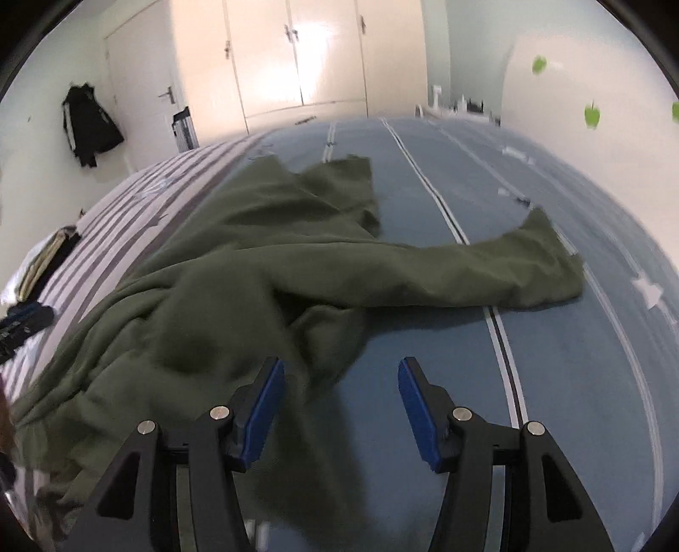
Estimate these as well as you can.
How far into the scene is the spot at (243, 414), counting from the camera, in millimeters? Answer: 73 mm from the camera.
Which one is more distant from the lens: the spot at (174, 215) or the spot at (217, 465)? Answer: The spot at (174, 215) sits farther back.
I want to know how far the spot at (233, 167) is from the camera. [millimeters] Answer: Maybe 494 mm.
